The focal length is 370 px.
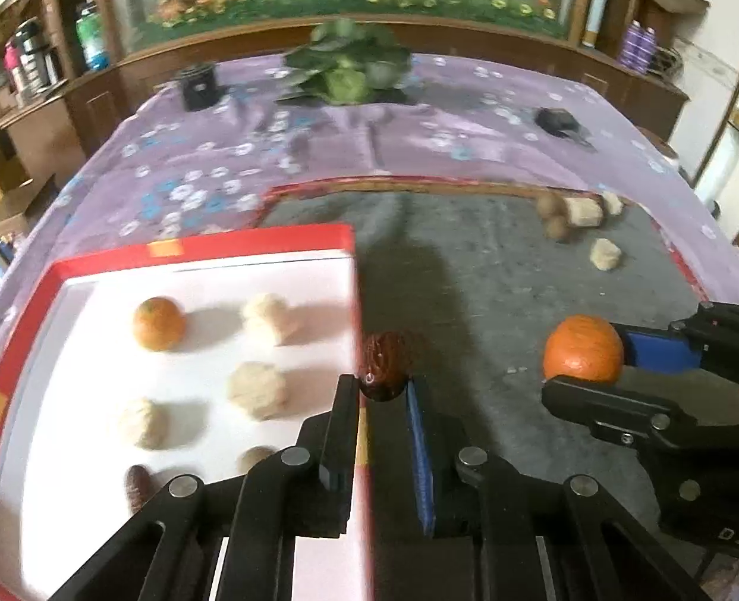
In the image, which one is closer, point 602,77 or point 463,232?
point 463,232

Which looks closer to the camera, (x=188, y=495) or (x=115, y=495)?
(x=188, y=495)

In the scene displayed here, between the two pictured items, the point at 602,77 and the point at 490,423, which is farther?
the point at 602,77

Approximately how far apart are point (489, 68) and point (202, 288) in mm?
638

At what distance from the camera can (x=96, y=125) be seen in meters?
1.03

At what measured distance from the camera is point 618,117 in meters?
0.48

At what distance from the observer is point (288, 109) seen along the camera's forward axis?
0.42 meters

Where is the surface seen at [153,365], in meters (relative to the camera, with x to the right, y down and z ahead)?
(-0.130, 0.039, 0.191)

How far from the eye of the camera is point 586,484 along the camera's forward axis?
6.3cm

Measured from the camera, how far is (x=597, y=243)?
25.3 cm

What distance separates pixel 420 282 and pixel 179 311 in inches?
6.02

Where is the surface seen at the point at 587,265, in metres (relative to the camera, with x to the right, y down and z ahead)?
(0.175, -0.028, 0.256)

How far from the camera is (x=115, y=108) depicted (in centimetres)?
105.2

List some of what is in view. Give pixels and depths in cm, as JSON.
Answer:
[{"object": "red tray", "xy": [242, 246], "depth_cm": 23.4}, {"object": "black jar", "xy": [198, 85], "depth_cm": 41.9}, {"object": "orange", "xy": [582, 350], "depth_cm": 11.9}, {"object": "leafy plant", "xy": [349, 61], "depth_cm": 37.1}, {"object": "dark red-brown date", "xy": [383, 368], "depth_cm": 11.8}]

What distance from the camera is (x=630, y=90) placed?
3.352ft

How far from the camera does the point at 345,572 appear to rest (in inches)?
4.96

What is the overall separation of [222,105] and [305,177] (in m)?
0.26

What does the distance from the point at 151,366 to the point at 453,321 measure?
188mm
